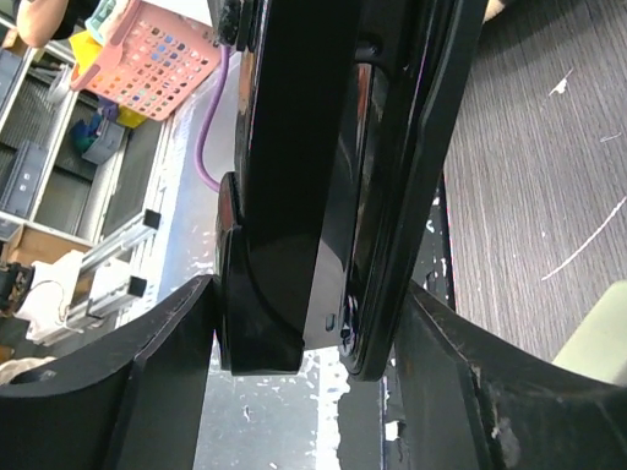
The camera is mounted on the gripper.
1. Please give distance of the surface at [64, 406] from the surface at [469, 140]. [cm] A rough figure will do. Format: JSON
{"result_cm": 38}
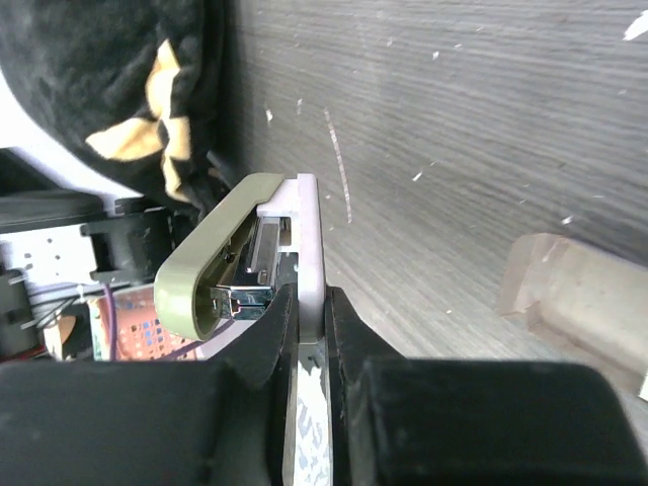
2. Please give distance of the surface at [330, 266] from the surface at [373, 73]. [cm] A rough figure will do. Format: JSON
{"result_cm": 14}
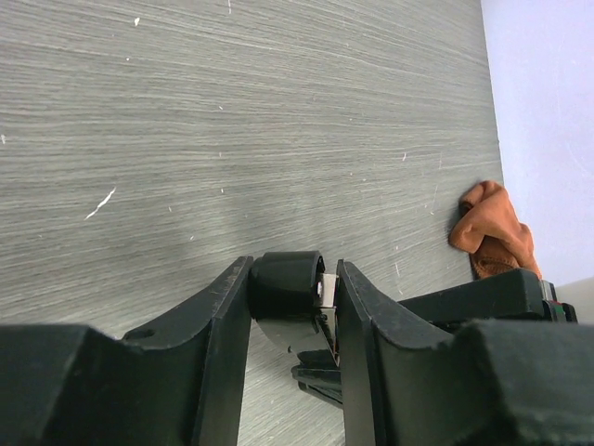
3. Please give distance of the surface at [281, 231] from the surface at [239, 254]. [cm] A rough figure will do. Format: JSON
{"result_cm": 5}
